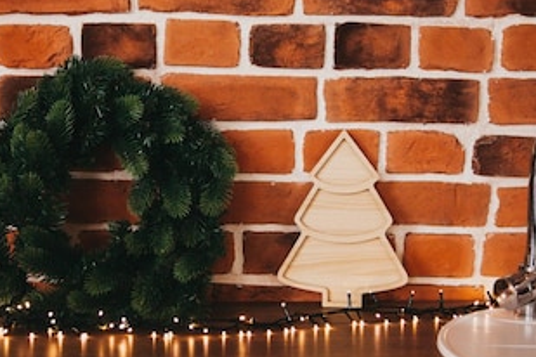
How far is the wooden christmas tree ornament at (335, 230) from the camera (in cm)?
126.7
